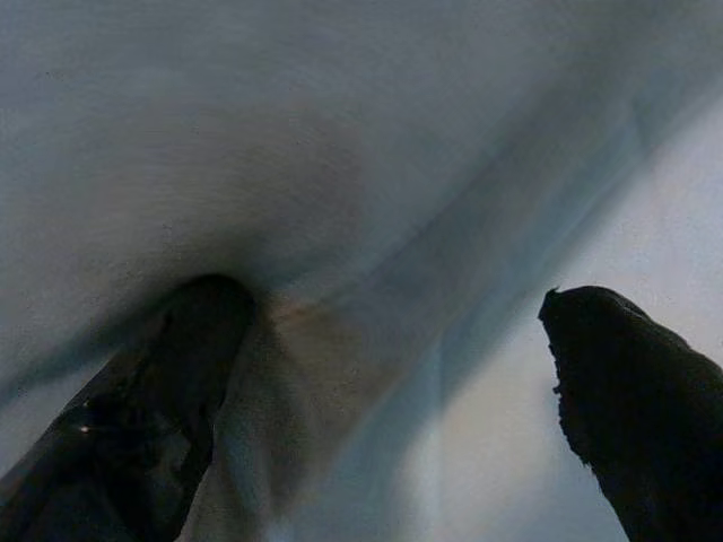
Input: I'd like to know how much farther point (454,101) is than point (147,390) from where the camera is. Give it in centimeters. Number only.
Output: 3.4
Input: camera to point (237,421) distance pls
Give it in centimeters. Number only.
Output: 9.9
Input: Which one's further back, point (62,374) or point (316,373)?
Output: point (316,373)
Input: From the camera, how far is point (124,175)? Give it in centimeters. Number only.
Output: 8.4
